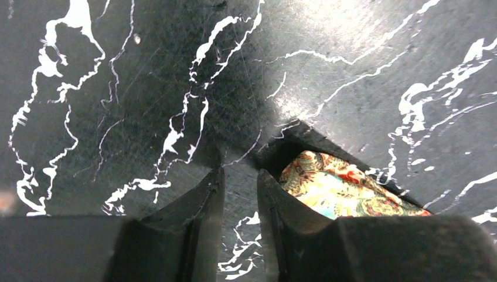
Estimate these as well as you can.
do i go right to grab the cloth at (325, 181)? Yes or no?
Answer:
yes
